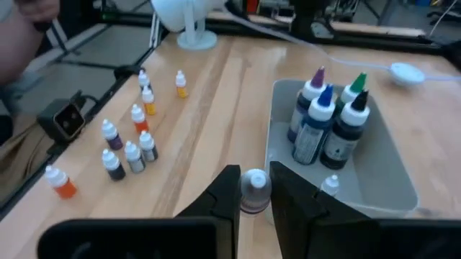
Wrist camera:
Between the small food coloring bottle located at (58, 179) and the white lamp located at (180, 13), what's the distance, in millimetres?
I get 411 millimetres.
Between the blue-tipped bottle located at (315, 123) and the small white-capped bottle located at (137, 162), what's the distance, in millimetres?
I get 228 millimetres.
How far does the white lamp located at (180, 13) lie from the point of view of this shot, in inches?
The white lamp located at (180, 13) sits about 20.2 inches away.
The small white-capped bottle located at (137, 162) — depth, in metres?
Close to 0.301 metres.
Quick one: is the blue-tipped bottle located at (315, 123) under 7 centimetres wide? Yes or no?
Yes.
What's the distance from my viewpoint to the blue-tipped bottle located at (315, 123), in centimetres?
Maybe 27.6 centimetres.
